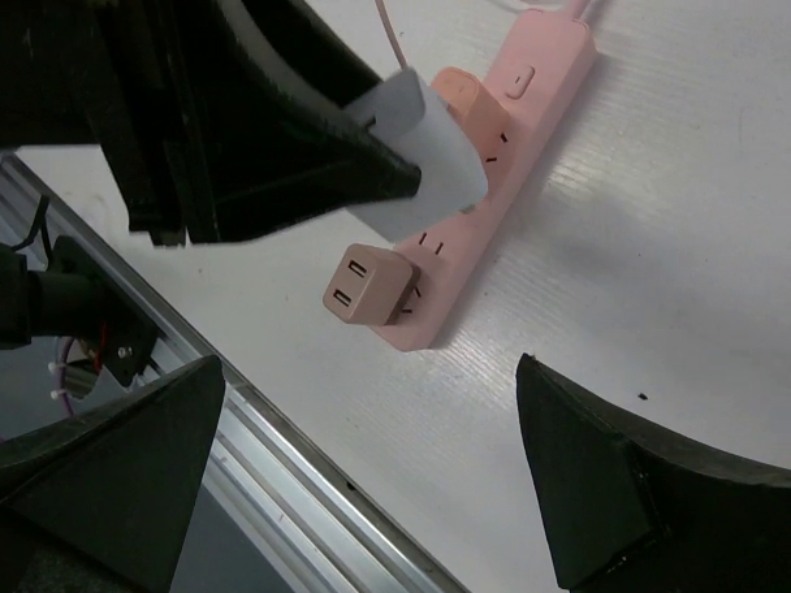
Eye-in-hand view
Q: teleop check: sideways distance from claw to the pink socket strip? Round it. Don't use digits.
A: Right: nine centimetres.
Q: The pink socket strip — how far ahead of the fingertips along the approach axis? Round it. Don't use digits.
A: Nineteen centimetres.
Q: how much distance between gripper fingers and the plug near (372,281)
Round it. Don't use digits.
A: Twelve centimetres.
